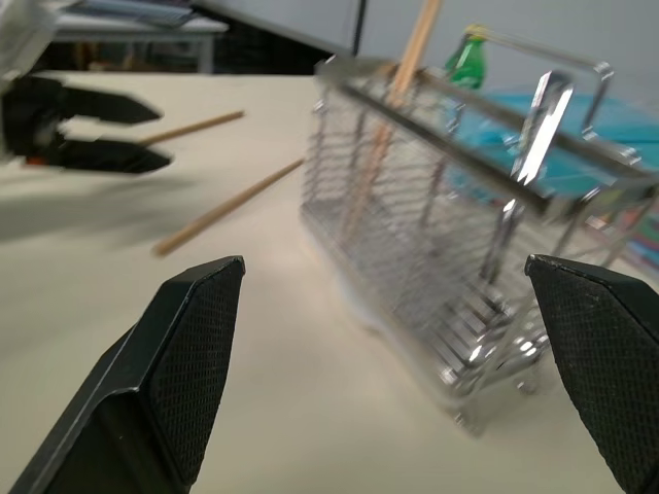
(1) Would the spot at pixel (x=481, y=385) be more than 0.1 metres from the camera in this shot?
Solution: yes
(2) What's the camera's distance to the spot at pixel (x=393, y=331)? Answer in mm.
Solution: 271 millimetres
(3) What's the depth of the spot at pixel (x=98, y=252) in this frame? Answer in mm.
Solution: 297 millimetres
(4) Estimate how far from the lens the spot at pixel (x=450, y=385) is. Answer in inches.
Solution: 9.2 inches
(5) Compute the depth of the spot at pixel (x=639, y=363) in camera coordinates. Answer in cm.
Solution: 6.4 centimetres
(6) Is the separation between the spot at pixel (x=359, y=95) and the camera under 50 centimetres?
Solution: yes
